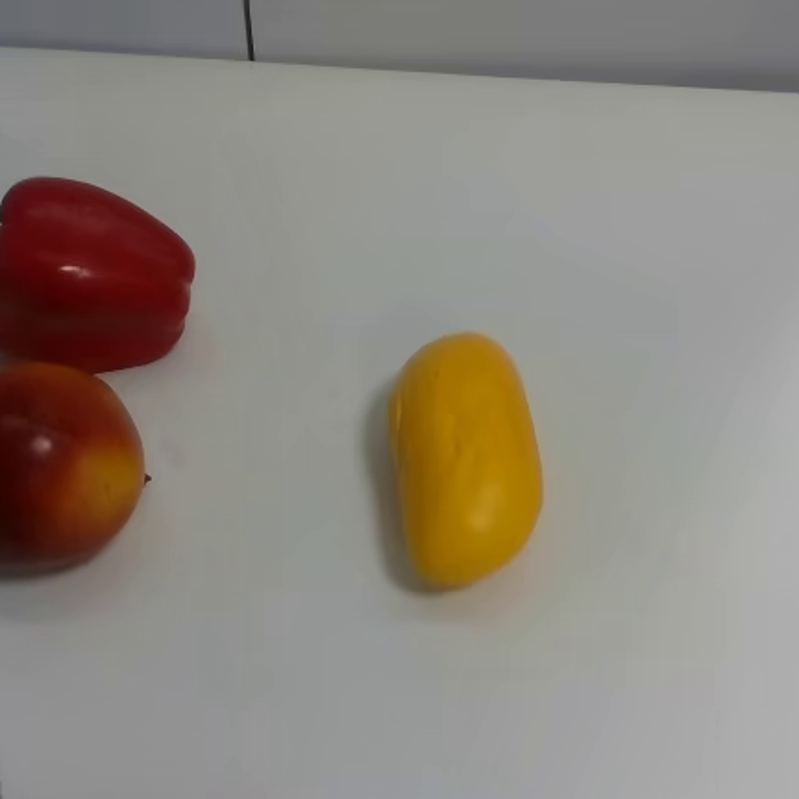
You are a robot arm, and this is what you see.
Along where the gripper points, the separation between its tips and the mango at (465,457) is 297 mm.
